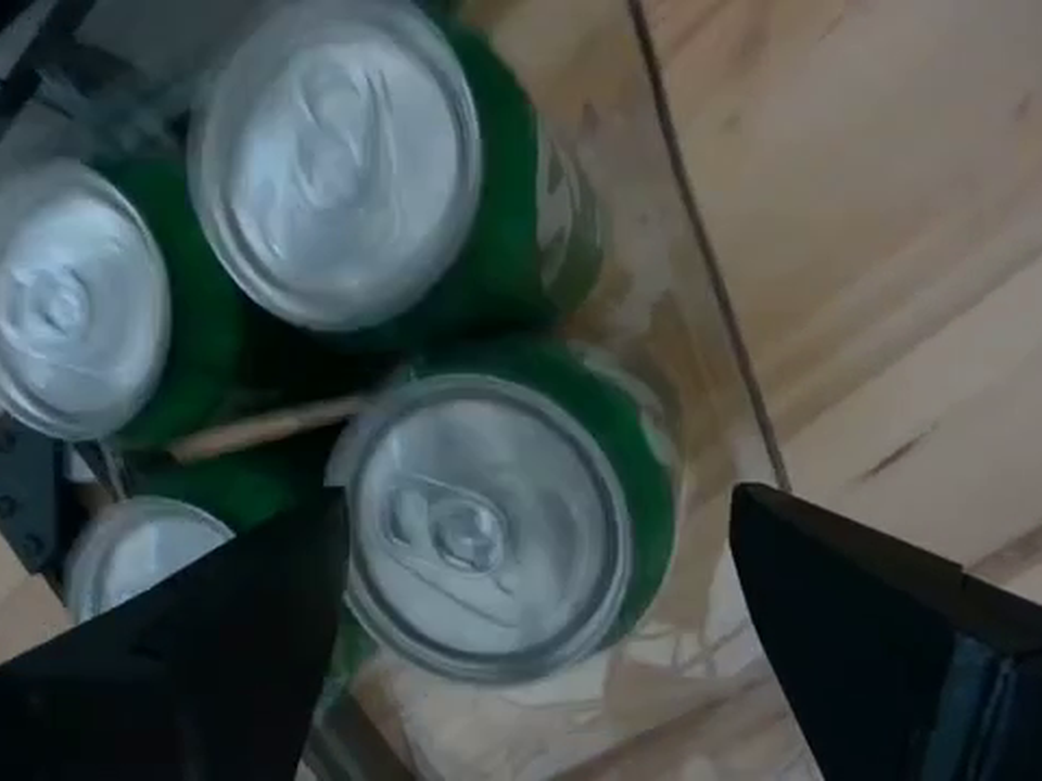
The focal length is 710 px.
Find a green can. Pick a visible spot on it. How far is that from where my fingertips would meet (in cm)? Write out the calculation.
Where the fingertips would meet: at (533, 520), depth: about 11.0 cm
Green can: at (126, 350), depth: about 13.1 cm
Forward = object depth - fingertip depth = 13.1 - 11.0 = 2.1 cm
Right of the fingertips: about -7.4 cm
Down from the fingertips: about -2.8 cm
Total distance = sqrt(forward^2 + right^2 + down^2) = sqrt(2.1^2 + (-7.4)^2 + (-2.8)^2) = 8.2 cm
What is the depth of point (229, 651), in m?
0.07
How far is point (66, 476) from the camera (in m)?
0.29
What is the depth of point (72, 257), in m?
0.13
